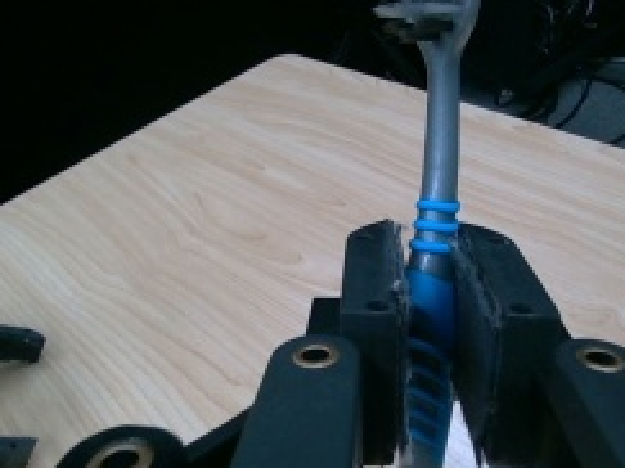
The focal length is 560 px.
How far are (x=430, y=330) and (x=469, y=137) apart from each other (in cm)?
40.7

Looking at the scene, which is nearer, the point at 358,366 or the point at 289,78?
the point at 358,366

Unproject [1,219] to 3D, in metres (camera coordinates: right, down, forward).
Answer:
(-0.271, -0.012, 0.526)

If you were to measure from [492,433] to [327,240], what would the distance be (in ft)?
1.099

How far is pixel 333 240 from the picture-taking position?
16.10 inches

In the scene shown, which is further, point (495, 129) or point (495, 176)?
point (495, 129)

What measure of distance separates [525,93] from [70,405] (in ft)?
4.879

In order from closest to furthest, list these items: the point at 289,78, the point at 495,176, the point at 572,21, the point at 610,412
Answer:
the point at 610,412
the point at 495,176
the point at 289,78
the point at 572,21

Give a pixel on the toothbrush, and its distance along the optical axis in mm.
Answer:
(441,137), 96 mm

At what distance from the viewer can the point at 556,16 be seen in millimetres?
1615

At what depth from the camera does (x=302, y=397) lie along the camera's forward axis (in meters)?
0.066

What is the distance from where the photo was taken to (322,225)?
42.5cm

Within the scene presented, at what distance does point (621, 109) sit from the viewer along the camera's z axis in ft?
5.157

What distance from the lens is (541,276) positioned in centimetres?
34.0

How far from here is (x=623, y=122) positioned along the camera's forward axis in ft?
5.008

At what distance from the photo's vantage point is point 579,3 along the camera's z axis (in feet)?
5.426

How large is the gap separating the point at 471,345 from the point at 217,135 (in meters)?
0.504

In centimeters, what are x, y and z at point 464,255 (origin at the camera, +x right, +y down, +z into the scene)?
(2.6, 0.4, 9.2)
